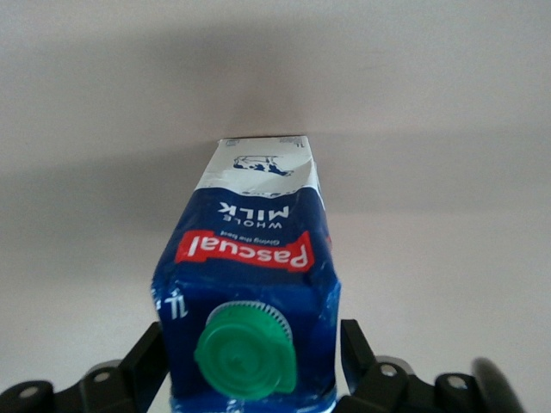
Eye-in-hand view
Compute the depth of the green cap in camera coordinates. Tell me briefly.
Around 11.7 cm.

